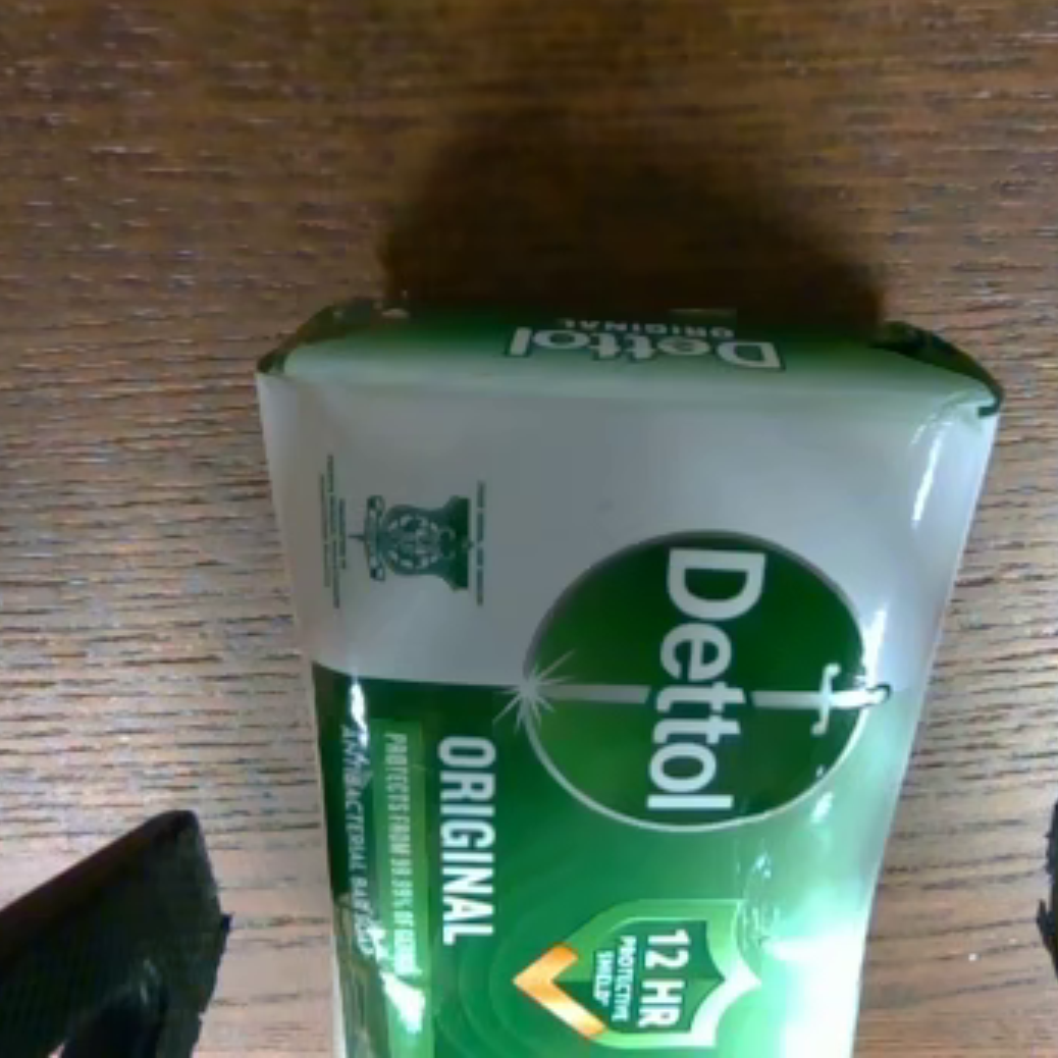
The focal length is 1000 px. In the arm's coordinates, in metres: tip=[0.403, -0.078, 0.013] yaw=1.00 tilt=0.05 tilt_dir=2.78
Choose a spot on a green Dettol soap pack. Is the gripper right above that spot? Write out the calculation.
Green Dettol soap pack: at (622, 720)
Going straight down, the gripper lands at: (632, 860)
Gap right in the picture ~ 0.000 m
Gap up in the picture ~ 0.021 m
Picture right, in the arm's axes = (cos(yaw), sin(yaw)) = (cos(1.00), sin(1.00)) = (0.540, 0.841)
Picture up, in the arm's axes = (-sin(yaw), cos(yaw)) = (-0.841, 0.540)
Move = gap right * picture right + gap up * picture up = 0.000 * (0.540, 0.841) + 0.021 * (-0.841, 0.540) = (-0.018, 0.011) m
New position = tip + move = (0.403, -0.078) + (-0.018, 0.011) = (0.385, -0.067) m
Distance to move = sqrt((-0.018)**2 + 0.011**2) = 0.021 m
Lined up (within 0.02 m)? 0.021 >= 0.02, so no
